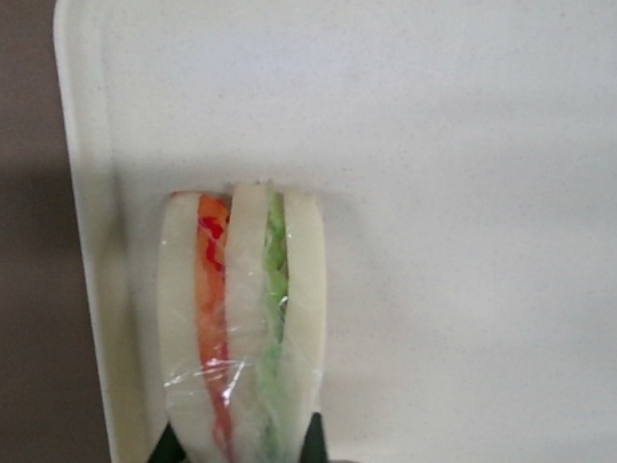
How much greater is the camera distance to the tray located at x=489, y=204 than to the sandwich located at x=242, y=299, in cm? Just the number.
5.6

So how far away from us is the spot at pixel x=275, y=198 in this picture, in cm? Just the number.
16.5

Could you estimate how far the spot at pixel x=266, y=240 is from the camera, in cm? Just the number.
15.0

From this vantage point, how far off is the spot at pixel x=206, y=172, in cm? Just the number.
18.2

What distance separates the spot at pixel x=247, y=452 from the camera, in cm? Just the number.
12.2

